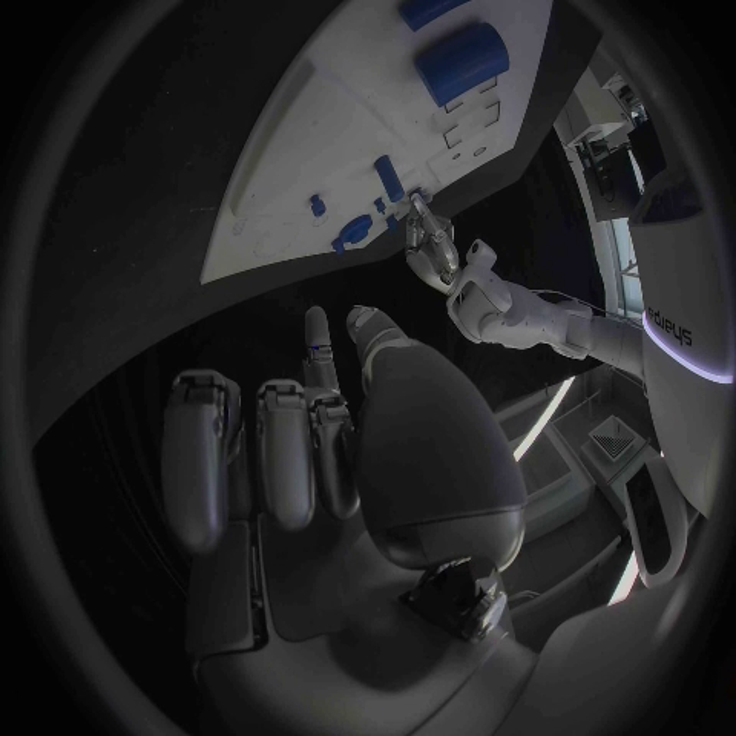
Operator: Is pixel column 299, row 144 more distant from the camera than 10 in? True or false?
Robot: false
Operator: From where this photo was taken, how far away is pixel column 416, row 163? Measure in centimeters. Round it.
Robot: 21 cm
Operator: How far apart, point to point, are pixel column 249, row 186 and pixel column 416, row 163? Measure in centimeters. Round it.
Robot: 21 cm
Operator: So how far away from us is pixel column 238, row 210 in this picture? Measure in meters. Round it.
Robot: 0.13 m
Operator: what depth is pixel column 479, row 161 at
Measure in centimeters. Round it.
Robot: 26 cm
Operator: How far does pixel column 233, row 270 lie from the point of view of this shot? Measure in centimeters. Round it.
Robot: 22 cm
